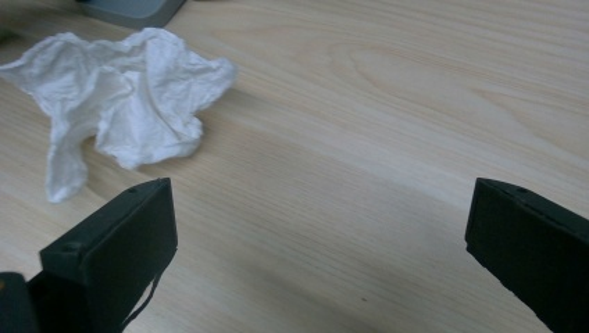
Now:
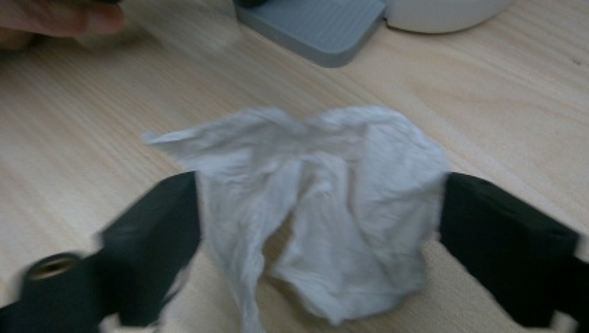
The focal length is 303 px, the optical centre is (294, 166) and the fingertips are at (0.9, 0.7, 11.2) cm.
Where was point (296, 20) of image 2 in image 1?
[118, 2]
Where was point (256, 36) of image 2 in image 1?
[98, 22]
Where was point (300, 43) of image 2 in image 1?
[122, 16]
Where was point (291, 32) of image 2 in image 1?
[113, 10]
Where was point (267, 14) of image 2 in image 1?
[96, 3]
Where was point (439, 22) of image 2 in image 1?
out of view
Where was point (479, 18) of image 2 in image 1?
out of view
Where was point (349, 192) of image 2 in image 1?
[147, 91]
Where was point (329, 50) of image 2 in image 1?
[141, 16]
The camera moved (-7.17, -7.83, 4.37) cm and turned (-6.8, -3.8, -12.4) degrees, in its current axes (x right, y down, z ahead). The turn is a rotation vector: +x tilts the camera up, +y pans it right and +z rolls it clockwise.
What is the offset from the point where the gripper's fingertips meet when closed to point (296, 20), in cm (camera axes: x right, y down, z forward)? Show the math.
In image 1: (118, 2)
Lens distortion: small
Without the rotation = (118, 2) rotated by (6.8, 3.8, 12.4) degrees = (175, -76)
Parallax in x = 175 - 296 = -121 px
Pixels from centre = 175 - 294 = -119 px
Depth = (focal length * move right - pixels from centre * move ahead) / parallax = (303 * (-7.17) - (-119) * 4.37) / (-121) = (-2172.51 - (-520.03)) / (-121) = -1652.48 / (-121) = 13.7 cm
Right of the camera = (x - centre x) * depth / focal length = (296 - 294) * 13.7 / 303 = 0.1 cm
Down from the camera = (y - centre y) * depth / focal length = (20 - 166) * 13.7 / 303 = -6.6 cm
From the fingertips = (right, down, depth) - fingertips = (0.1, -6.6, 13.7) - (0.9, 0.7, 11.2) = (-0.8, -7.3, 2.5) cm
Would closing now pinch that exact spot? no
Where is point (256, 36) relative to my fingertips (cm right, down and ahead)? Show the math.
In image 1: (98, 22)
Lens distortion: small
Without the rotation = (98, 22) rotated by (6.8, 3.8, 12.4) degrees = (152, -57)
Parallax in x = 152 - 256 = -104 px
Pixels from centre = 152 - 294 = -142 px
Depth = (focal length * move right - pixels from centre * move ahead) / parallax = (303 * (-7.17) - (-142) * 4.37) / (-104) = (-2172.51 - (-620.54)) / (-104) = -1551.97 / (-104) = 14.9 cm
Right of the camera = (x - centre x) * depth / focal length = (256 - 294) * 14.9 / 303 = -1.9 cm
Down from the camera = (y - centre y) * depth / focal length = (36 - 166) * 14.9 / 303 = -6.4 cm
From the fingertips = (right, down, depth) - fingertips = (-1.9, -6.4, 14.9) - (0.9, 0.7, 11.2) = (-2.8, -7.1, 3.7) cm
Would closing now pinch that exact spot? no
